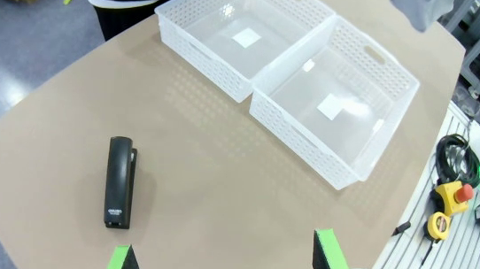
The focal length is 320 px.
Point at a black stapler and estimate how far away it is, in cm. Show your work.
Pixel: (121, 166)
Opposite edges: (115, 228), (124, 137)
Size in pixels = √((124 - 115)² + (228 - 137)²) = 91 px
Physical size ≈ 11.8 cm
Depth = focal length × physical size / size in pixels = 320 × 11.8 / 91 = 41.5 cm
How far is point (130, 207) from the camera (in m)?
0.42
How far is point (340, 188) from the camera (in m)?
0.47
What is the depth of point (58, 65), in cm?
165.1
